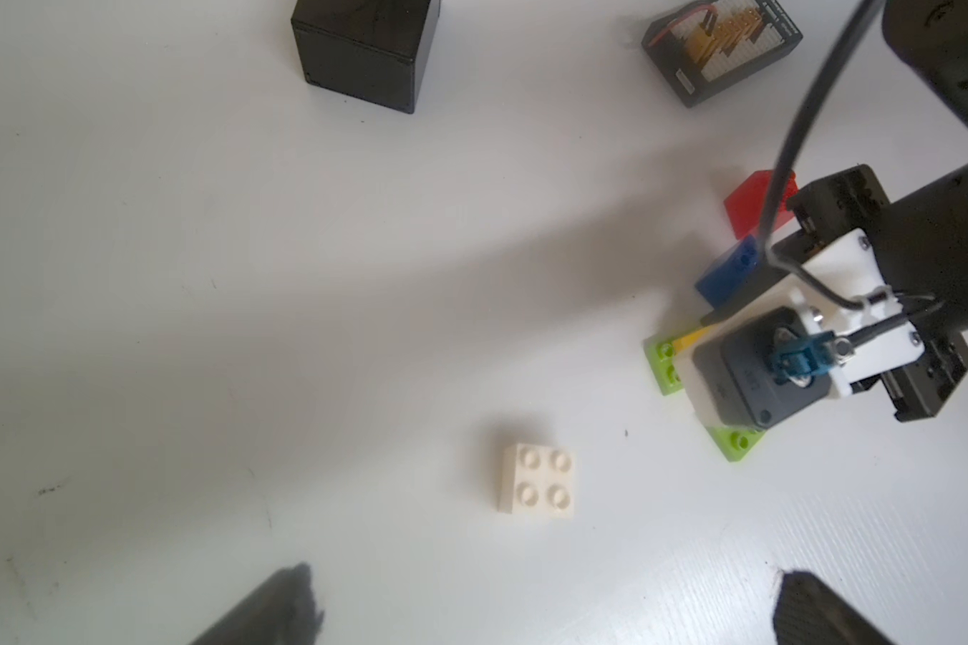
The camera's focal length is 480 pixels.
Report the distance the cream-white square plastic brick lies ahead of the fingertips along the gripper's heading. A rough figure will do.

11 centimetres

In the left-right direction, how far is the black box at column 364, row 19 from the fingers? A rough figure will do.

Left by 10 centimetres

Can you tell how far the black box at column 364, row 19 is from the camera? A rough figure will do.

27 centimetres

